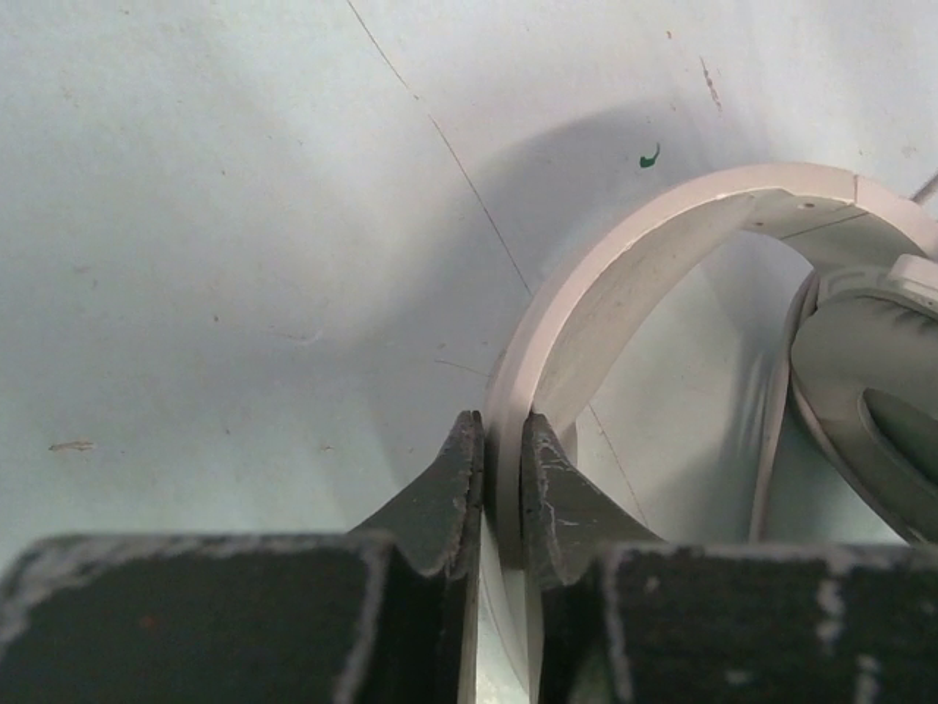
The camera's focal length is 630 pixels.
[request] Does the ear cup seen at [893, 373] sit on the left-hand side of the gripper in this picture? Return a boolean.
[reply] false
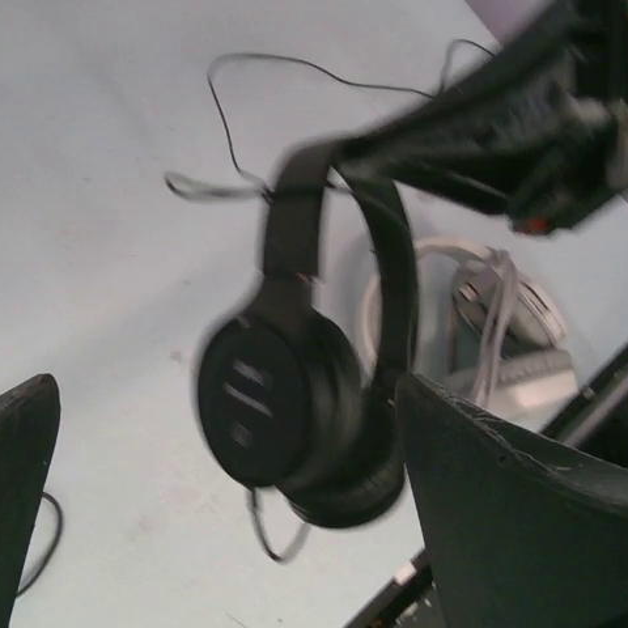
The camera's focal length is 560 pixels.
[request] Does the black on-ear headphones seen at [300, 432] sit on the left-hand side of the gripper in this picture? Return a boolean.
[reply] false
